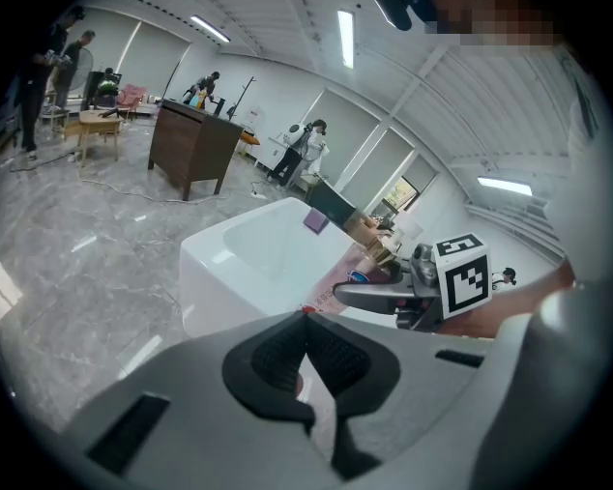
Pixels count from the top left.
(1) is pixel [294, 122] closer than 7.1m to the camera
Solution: yes
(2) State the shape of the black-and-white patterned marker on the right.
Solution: Square
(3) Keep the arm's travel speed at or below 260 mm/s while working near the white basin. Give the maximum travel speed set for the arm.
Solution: 260 mm/s
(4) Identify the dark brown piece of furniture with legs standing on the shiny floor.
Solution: It is a desk.
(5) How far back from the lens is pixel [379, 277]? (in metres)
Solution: approximately 0.18m
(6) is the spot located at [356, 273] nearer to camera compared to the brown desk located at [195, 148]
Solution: yes
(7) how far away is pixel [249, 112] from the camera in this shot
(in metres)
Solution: approximately 3.03m
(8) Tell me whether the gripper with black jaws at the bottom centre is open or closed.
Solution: The gripper is closed, with its tips together.
